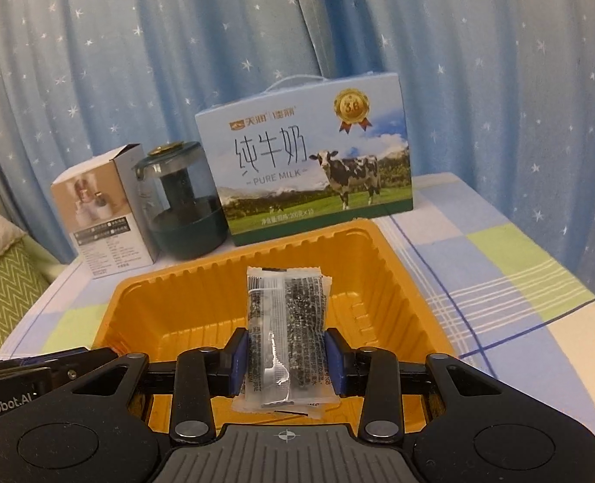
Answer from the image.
From where the picture was taken, the point at <69, 292> is about 46.0 centimetres away.
From where the picture was taken, the point at <451, 220> is about 42.0 centimetres away.
From where the picture was taken, the point at <358, 153> is about 42.3 centimetres away.
From where the picture was taken, the point at <98, 107> is about 72.9 centimetres away.
From where the picture was taken, the point at <53, 65> is about 65.9 centimetres away.
From where the picture was taken, the point at <497, 336> is about 23.9 centimetres away.
The estimated depth of the point at <109, 318> from the camera is 26.3 centimetres.
From the point at <98, 107> to the point at <358, 153> it is 75.4 centimetres.
